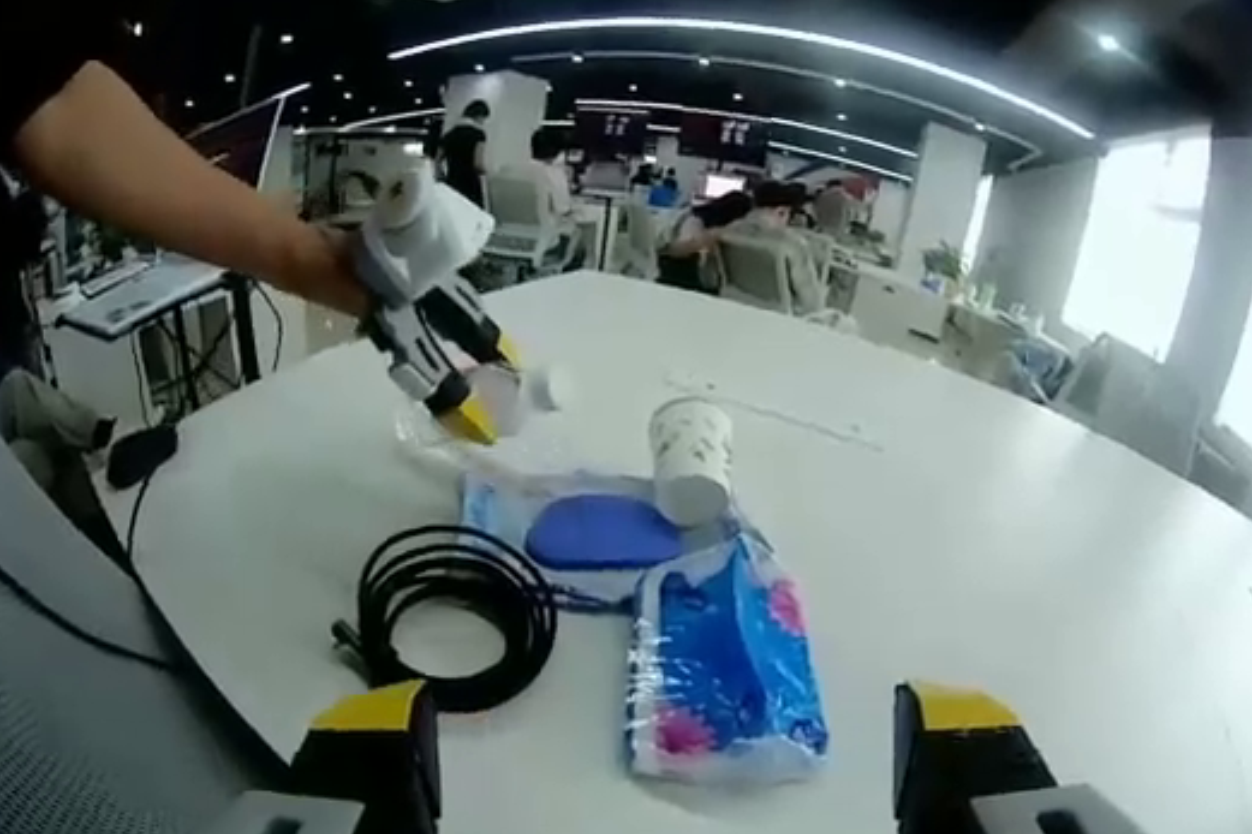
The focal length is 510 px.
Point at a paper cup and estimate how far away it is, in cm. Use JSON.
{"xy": [690, 460], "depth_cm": 35.6}
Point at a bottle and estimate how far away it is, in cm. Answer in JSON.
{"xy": [503, 397], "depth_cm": 35.6}
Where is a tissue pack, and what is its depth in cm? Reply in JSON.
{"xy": [724, 659], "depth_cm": 25.3}
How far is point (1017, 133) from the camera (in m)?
3.389
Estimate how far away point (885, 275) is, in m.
2.826
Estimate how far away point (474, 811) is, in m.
0.183
